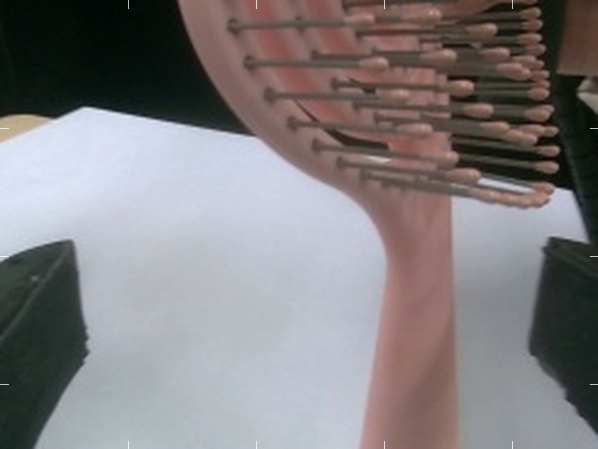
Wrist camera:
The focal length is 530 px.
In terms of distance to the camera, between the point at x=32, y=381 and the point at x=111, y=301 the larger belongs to the point at x=111, y=301.
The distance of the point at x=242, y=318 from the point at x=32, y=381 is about 8.2 inches.
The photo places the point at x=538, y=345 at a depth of 3.9 inches.
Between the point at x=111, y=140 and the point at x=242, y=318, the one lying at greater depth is the point at x=111, y=140.
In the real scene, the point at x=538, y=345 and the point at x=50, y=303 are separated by 3.3 inches, point to point.
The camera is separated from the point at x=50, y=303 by 3.2 inches.
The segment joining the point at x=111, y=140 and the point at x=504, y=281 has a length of 13.8 inches.
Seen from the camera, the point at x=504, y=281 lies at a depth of 13.5 inches.
